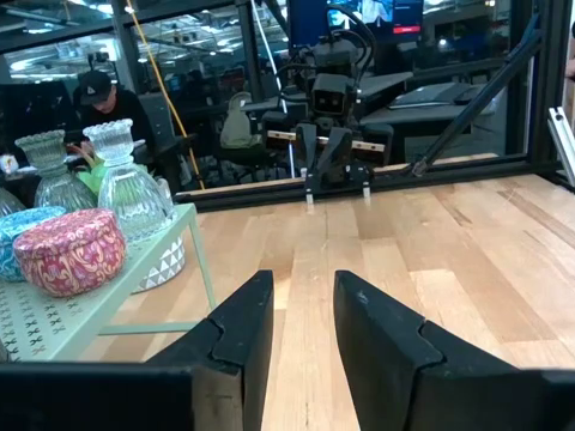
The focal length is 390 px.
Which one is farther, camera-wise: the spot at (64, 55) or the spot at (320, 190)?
spot at (64, 55)
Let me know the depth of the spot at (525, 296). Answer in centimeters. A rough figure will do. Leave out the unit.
40
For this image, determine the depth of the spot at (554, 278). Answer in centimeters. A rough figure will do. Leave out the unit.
42
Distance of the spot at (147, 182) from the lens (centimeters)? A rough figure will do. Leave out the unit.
33
